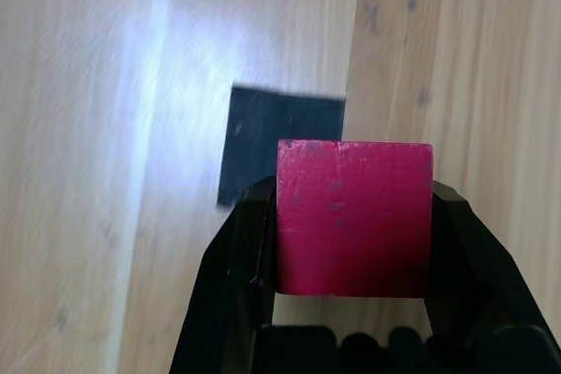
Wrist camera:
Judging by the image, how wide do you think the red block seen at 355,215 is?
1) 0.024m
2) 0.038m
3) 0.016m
2
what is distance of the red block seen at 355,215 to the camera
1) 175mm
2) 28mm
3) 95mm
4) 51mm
3
